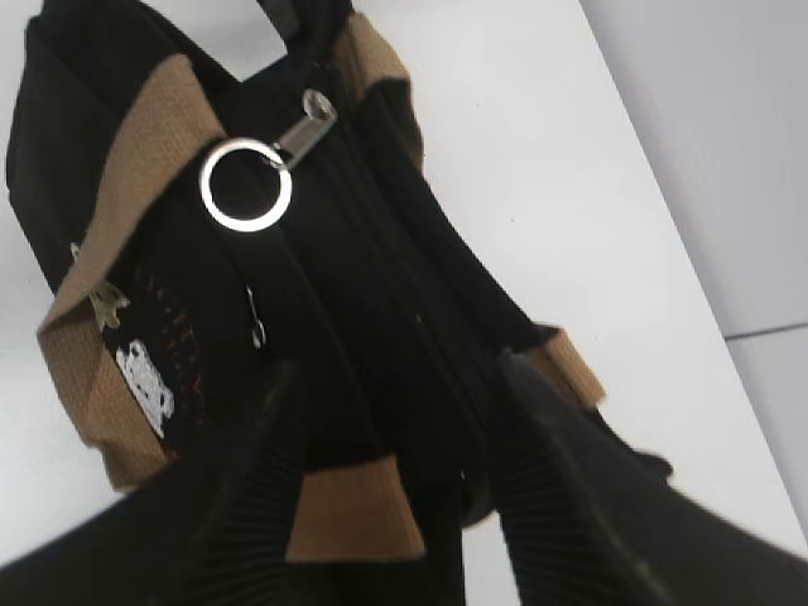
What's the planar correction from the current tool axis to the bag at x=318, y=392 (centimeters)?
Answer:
2.3cm to the left and 3.0cm down.
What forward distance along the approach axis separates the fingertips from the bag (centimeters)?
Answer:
5.1cm.
